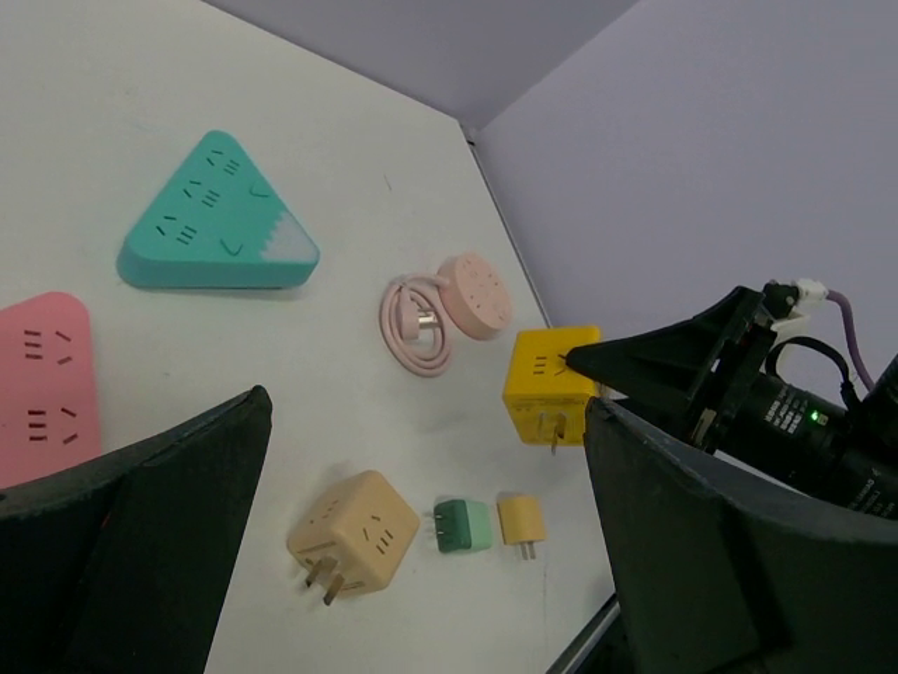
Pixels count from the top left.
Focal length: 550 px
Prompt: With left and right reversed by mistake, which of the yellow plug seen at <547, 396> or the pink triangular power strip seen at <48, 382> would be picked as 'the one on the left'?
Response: the yellow plug

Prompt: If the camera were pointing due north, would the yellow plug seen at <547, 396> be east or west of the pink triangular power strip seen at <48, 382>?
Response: east

